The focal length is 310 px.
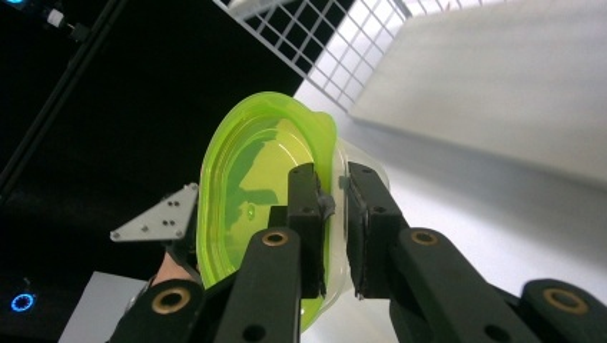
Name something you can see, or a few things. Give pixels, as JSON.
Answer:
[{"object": "bowl", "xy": [245, 193]}]

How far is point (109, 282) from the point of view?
1.198 metres

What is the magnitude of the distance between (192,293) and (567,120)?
256mm

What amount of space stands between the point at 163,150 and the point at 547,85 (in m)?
1.154

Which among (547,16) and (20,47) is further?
(20,47)

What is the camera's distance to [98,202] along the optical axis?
43.10 inches

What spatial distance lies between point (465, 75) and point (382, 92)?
9.9 cm

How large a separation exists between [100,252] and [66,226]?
15.0 cm

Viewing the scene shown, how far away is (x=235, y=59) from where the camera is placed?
3.815 feet

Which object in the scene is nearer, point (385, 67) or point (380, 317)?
point (380, 317)

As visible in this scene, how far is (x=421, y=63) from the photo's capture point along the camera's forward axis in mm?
343

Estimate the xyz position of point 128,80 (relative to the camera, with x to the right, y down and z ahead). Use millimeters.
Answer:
(-579, -300, 1025)

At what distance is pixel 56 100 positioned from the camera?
943 millimetres

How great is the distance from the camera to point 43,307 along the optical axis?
1.117m

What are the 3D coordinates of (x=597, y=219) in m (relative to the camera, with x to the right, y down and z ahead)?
(0.178, 0.029, 0.187)

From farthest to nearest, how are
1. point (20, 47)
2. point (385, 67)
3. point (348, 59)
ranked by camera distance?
point (20, 47)
point (348, 59)
point (385, 67)

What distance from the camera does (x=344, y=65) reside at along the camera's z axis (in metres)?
0.489

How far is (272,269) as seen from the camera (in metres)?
0.065
